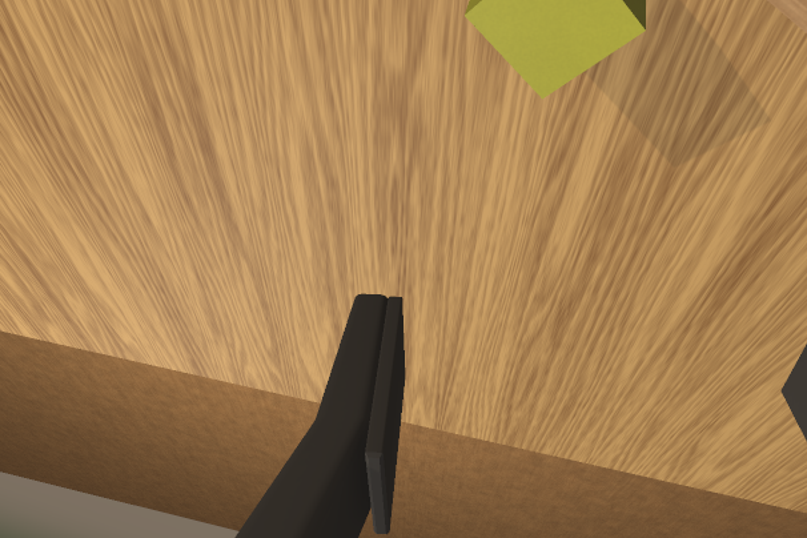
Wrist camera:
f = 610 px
Centering the tool tip on the block near [558, 11] calls for a sideways translation of 0.2 inches left.
The distance between the lens and the block near [558, 11] is 5.4 inches.
The distance from the fingertips to pixel [21, 117] is 9.8 inches.
Pixel [173, 280] is positioned to the gripper's left.
The z-distance from the camera to pixel [731, 392] is 11.4 inches.
Only counting the approach direction, pixel [173, 280] is forward of the fingertip plane by 6.3 inches.
